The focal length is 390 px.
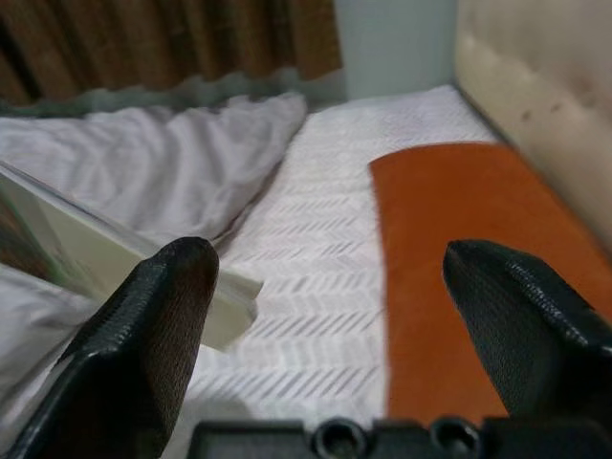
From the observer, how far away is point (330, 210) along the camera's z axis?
66.4 centimetres

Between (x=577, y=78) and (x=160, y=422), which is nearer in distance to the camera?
(x=160, y=422)

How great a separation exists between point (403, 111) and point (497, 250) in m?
0.96

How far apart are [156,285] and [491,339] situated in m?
0.07

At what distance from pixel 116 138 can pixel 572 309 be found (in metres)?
1.16

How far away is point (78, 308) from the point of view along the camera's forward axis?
1.601ft

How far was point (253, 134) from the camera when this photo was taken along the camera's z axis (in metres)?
0.92

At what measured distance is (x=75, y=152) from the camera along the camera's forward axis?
3.303 ft

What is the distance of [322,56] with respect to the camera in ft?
3.30

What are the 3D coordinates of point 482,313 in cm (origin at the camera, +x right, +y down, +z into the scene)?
(3.9, 1.9, 8.5)

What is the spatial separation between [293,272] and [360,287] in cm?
10.0

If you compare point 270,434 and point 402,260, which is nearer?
point 270,434

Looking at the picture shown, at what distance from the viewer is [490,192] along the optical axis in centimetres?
45.3

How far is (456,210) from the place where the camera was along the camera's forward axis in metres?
0.44

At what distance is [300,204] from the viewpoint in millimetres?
699

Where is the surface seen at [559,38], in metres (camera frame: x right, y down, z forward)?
(0.335, -0.247, 0.513)

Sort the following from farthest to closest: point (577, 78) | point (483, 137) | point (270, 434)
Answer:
point (483, 137)
point (577, 78)
point (270, 434)

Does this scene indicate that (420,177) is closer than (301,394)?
No

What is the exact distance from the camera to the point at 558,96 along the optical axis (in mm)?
524

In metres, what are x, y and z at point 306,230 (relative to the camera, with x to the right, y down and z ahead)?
(0.001, 0.008, 0.626)

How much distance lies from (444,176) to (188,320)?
48.5 centimetres

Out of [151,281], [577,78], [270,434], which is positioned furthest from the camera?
[577,78]

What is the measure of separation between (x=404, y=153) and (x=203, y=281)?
56.0 centimetres
